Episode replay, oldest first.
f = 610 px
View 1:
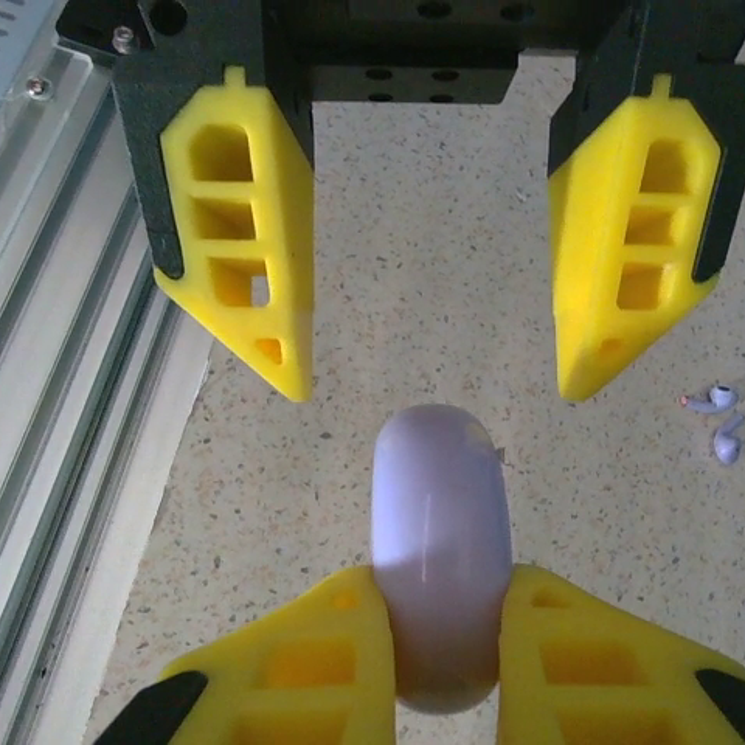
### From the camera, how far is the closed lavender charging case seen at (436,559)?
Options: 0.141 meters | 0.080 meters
0.080 meters

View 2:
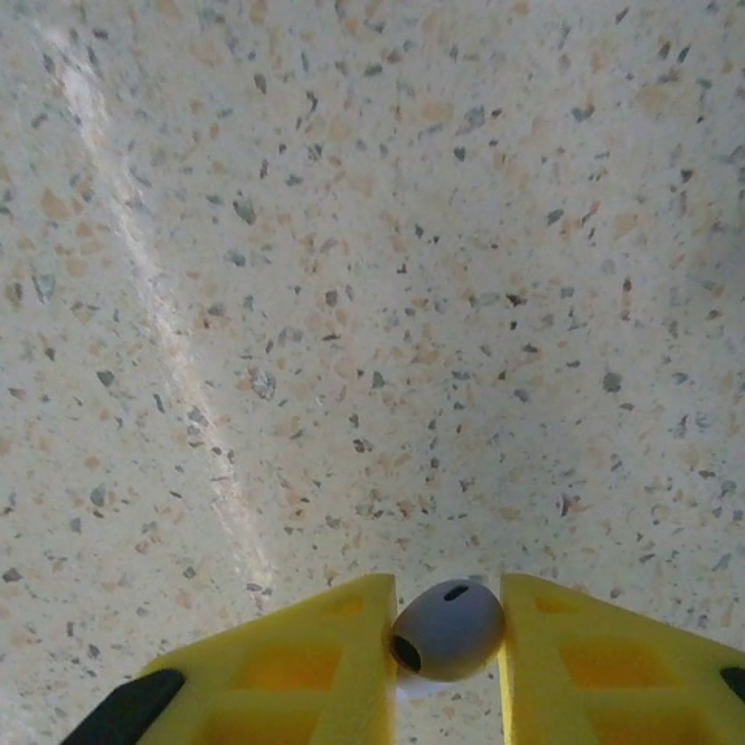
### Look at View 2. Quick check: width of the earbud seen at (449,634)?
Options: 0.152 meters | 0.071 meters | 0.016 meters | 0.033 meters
0.016 meters

